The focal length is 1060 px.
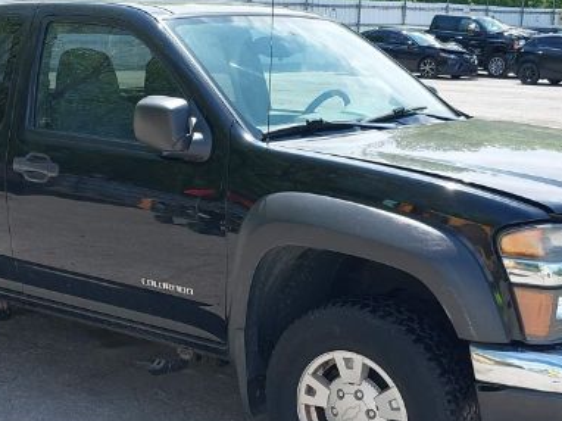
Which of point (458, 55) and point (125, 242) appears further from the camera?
point (458, 55)

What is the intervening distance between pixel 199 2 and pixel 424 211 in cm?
189

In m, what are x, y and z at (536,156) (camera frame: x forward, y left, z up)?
(4.11, -0.98, 0.20)

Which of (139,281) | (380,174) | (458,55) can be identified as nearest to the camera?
(380,174)

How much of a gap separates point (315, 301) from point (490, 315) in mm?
877

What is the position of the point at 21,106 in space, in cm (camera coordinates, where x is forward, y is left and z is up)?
(487, 119, 48)

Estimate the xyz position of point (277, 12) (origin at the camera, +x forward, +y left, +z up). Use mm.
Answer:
(5049, 19, 930)

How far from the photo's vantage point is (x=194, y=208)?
4217 millimetres

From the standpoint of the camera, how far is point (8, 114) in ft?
16.1

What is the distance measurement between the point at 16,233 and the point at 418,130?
1.90 metres

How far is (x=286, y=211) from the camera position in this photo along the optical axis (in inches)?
153

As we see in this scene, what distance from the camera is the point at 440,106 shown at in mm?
5177

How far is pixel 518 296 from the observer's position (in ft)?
11.4

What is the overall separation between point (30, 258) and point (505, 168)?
2253 mm

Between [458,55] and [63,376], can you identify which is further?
[458,55]

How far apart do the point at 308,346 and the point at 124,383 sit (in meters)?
1.66

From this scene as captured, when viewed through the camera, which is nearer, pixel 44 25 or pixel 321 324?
pixel 321 324

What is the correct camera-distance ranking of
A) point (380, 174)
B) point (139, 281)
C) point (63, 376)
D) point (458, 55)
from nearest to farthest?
point (380, 174)
point (139, 281)
point (63, 376)
point (458, 55)

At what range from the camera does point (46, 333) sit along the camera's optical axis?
5.91m

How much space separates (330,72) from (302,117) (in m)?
0.50

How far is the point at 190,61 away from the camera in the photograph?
171 inches

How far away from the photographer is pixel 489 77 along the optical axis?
107ft

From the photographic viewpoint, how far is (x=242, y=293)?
4041 mm
